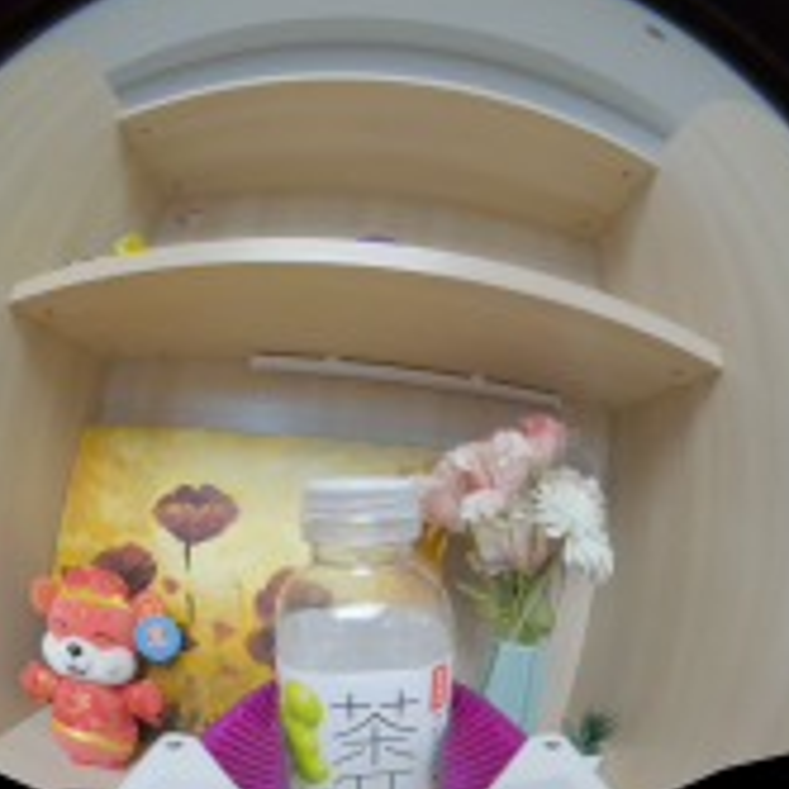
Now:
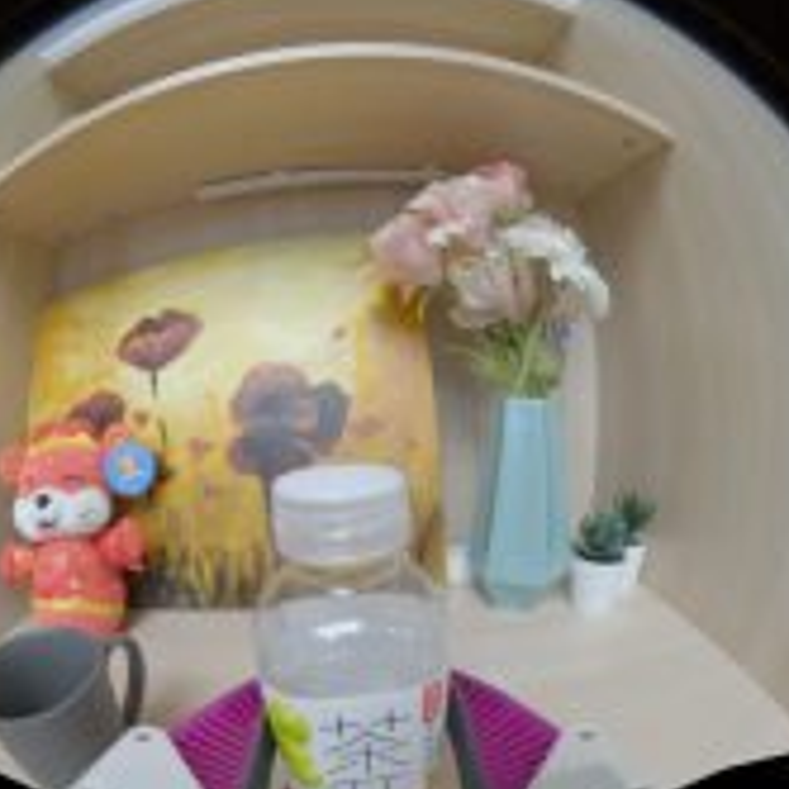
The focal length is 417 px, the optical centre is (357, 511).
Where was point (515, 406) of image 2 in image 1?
[508, 649]
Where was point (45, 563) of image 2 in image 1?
[68, 695]
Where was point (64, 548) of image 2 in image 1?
[89, 691]
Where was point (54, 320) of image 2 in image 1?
[95, 447]
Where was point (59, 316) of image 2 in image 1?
[100, 444]
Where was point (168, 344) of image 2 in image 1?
[205, 521]
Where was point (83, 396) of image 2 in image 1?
[116, 542]
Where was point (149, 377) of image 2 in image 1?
[183, 549]
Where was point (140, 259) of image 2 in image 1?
[186, 409]
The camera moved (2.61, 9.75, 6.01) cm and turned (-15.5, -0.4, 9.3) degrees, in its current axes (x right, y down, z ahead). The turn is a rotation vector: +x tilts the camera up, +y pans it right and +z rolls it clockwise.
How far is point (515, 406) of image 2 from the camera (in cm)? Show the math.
Match in image 1: (508, 649)
Lens distortion: too large to triangulate
Estimated depth ~ 33.3 cm
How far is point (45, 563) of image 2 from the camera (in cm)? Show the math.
Match in image 1: (68, 695)
Lens distortion: too large to triangulate
Estimated depth ~ 31.1 cm
